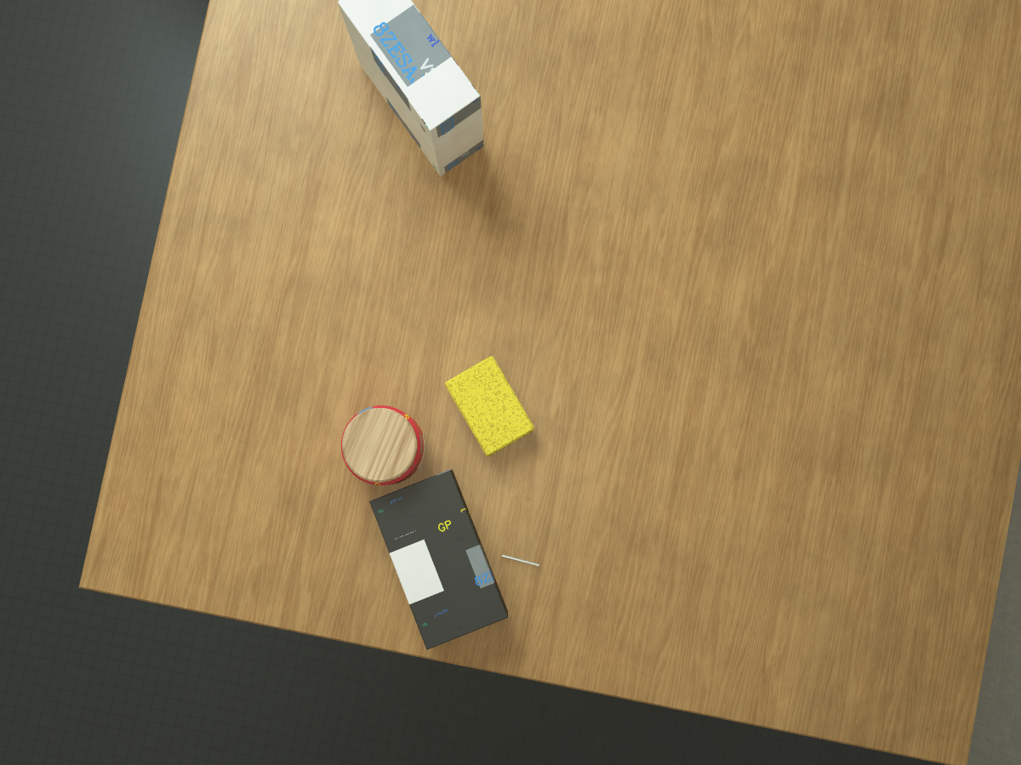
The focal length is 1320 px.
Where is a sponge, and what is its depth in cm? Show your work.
Location: (489, 406)
Opposite edges: (468, 369), (511, 443)
Apparent span = sqrt((511 - 468)^2 + (443 - 369)^2) = 86 px
Real span ≈ 9.3 cm
Distance = focal length * real span / apparent span = 1320 * 9.3 / 86 = 142.7 cm
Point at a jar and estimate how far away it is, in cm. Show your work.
Location: (382, 445)
Opposite edges: (341, 445), (424, 445)
Apparent span = 424 - 341 = 83 px
Real span ≈ 8.6 cm
Distance = focal length * real span / apparent span = 1320 * 8.6 / 83 = 136.8 cm
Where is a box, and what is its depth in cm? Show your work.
Location: (439, 558)
Opposite edges: (410, 485), (468, 633)
Apparent span = sqrt((468 - 410)^2 + (633 - 485)^2) = 159 px
Real span ≈ 16.5 cm
Distance = focal length * real span / apparent span = 1320 * 16.5 / 159 = 137.0 cm
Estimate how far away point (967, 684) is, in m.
1.442
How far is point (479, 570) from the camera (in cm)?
138.5
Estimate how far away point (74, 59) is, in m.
2.362
